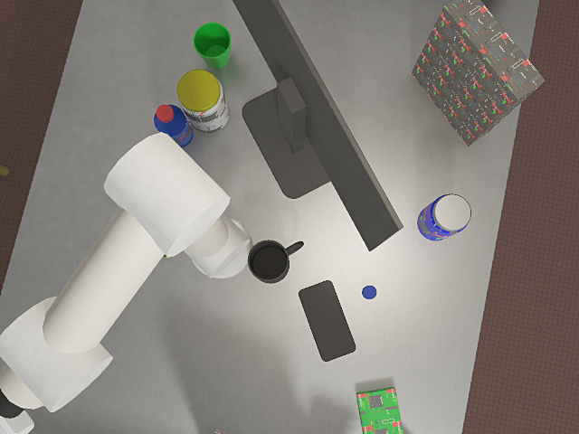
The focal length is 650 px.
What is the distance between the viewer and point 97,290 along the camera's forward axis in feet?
2.329

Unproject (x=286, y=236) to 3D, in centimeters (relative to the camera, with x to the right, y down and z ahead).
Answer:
(-0.6, 3.8, 128.2)

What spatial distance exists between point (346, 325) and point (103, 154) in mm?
588

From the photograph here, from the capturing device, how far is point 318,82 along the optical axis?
0.868 m

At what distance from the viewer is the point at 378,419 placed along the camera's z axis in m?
1.207

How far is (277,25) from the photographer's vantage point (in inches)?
36.88

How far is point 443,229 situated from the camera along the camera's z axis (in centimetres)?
113.7

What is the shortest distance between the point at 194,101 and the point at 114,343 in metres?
0.487

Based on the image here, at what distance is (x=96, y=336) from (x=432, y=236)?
694mm

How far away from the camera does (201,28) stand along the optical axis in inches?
49.59

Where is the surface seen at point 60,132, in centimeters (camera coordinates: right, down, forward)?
(-46.2, -17.0, 131.5)

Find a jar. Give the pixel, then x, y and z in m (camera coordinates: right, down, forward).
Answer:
(444, 217), at (0.269, 0.001, 1.133)

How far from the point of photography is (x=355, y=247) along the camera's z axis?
1278mm

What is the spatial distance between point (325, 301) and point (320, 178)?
0.241 meters

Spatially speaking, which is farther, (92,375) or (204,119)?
(204,119)

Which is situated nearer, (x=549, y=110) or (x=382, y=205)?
(x=382, y=205)

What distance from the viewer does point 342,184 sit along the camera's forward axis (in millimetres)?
1087

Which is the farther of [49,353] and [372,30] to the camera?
[372,30]

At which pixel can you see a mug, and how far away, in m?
[270,260], 1.271 m
